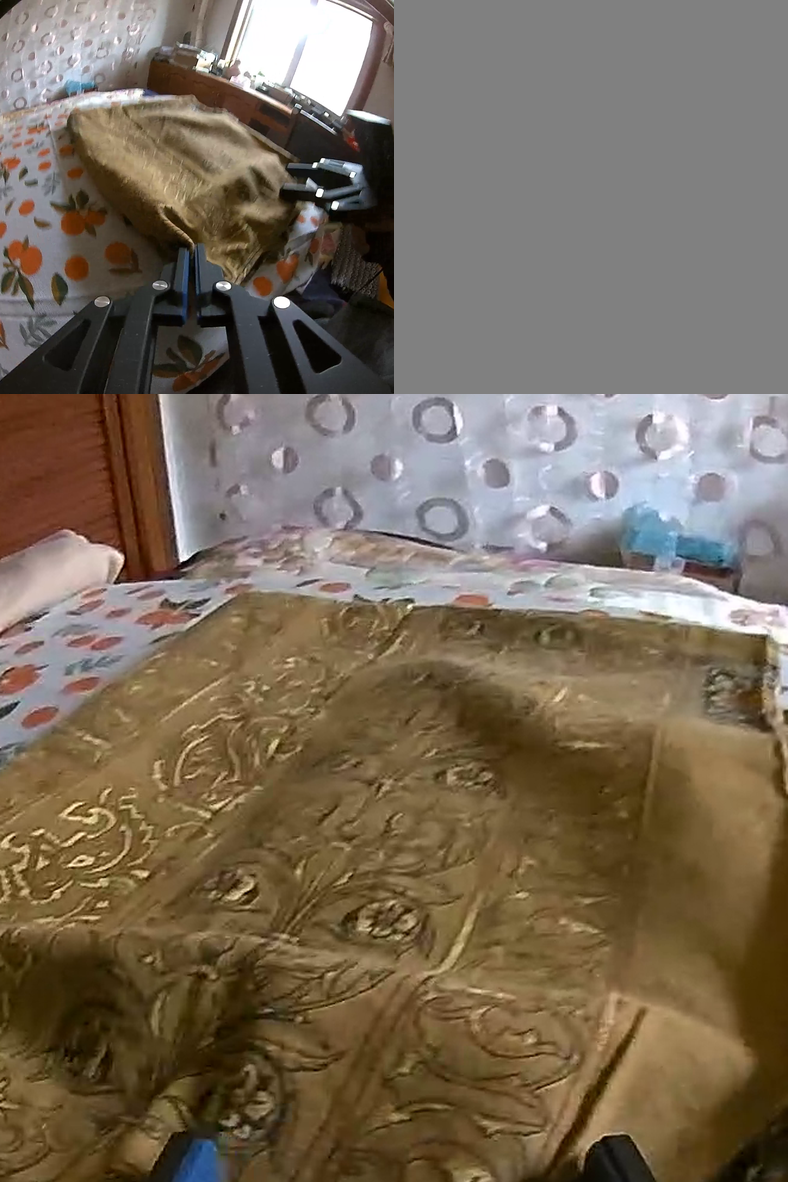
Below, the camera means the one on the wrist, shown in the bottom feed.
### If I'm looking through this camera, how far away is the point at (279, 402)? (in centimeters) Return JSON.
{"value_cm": 203.1}

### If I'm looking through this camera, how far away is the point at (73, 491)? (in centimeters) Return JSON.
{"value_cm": 117.7}

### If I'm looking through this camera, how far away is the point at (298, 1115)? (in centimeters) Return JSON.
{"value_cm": 12.2}

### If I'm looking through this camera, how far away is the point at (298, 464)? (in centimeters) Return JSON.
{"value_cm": 213.0}

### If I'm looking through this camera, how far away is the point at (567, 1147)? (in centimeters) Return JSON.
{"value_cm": 11.3}

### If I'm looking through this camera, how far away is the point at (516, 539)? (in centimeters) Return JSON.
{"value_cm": 207.5}

